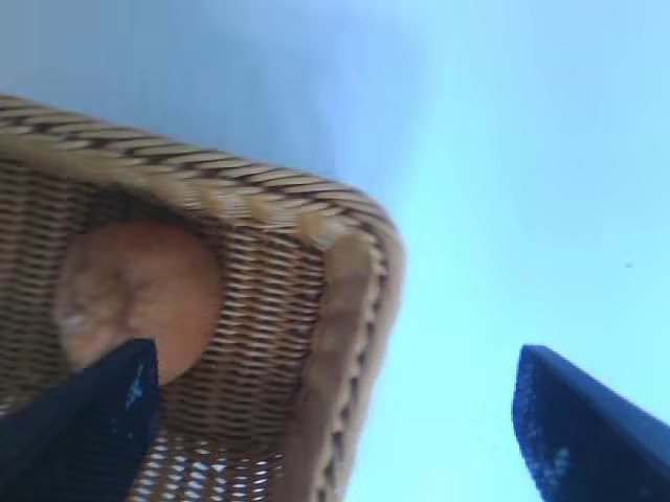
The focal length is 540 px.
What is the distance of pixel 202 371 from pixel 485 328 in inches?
6.40

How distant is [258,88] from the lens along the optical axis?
29.8 cm

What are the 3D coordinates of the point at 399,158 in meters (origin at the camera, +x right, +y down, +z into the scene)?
(0.034, -0.045, 0.300)

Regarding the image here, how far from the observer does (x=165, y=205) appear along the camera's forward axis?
294 millimetres

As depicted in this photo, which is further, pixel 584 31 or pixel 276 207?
pixel 584 31

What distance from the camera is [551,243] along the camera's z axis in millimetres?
303

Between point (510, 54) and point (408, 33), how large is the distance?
0.06 metres

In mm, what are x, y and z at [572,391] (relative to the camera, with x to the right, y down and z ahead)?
(42, 27, 97)

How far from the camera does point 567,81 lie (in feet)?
0.97

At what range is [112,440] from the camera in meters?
0.10

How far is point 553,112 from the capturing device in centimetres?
29.8

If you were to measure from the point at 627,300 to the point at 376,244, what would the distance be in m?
0.18

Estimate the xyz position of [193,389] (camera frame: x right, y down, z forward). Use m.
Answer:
(-0.083, 0.086, 0.307)

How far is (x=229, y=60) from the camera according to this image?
29.7 cm

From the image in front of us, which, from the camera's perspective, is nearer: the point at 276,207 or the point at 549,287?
the point at 276,207

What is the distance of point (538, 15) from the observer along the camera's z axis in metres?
0.29

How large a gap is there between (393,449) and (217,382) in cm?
10.9

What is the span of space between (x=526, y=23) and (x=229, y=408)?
27.0 cm

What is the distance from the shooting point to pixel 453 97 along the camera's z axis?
29.8cm

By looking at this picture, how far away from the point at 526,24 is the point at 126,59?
0.22 meters

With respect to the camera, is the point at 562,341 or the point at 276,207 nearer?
the point at 276,207
